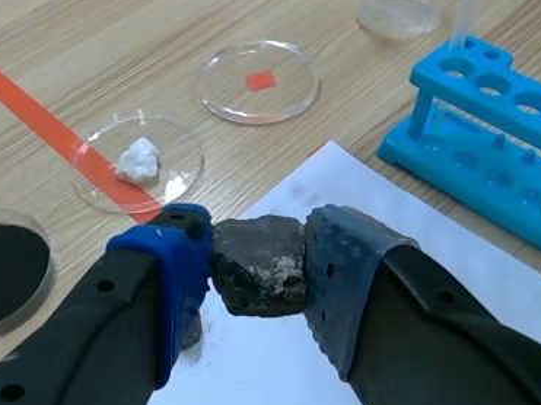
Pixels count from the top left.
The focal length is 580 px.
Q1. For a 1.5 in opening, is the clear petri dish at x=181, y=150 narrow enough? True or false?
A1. False

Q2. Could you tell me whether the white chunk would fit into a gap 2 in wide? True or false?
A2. True

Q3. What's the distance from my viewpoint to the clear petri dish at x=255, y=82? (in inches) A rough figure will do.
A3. 17

